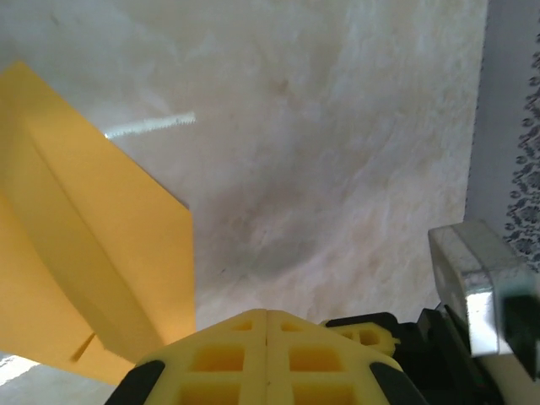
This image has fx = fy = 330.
how much further back is the spot at (187, 239) compared to the spot at (41, 94)
I need it in centimetres. Round it. Reply in plain English. From the viewpoint, the spot at (187, 239) is farther than the spot at (41, 94) by approximately 6 cm.
i need the depth for the spot at (412, 339)
I need it in centimetres. Round it. Reply in plain English. The camera is separated from the spot at (412, 339) by 15 cm.
Looking at this photo, is the spot at (452, 170) or the spot at (337, 75) farther from where the picture was taken? Reply in plain English. Looking at the spot at (452, 170) and the spot at (337, 75), the one further back is the spot at (452, 170).
